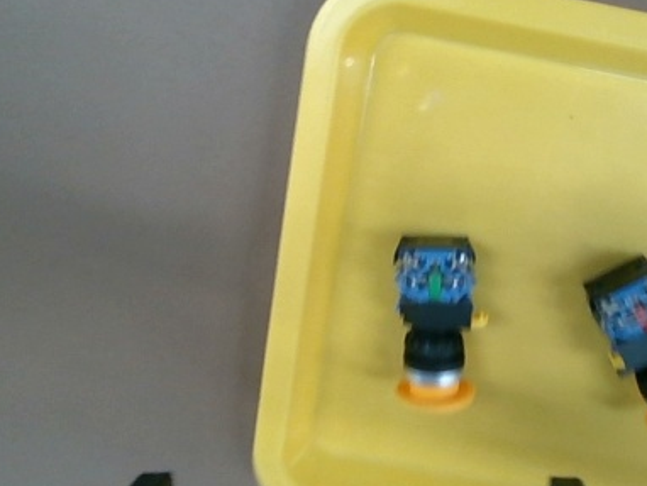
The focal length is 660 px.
Comparing the point at (322, 19) with the point at (254, 297), the nearer to the camera is the point at (322, 19).
The depth of the point at (385, 21) is 28 cm.
The z-distance from the camera to the point at (363, 402) is 34 cm.
The distance between the lens and the point at (307, 4) is 30 cm.
Seen from the camera, the point at (265, 9) lies at a depth of 30 cm.
The estimated depth of the point at (380, 136) from the camera is 31 cm.
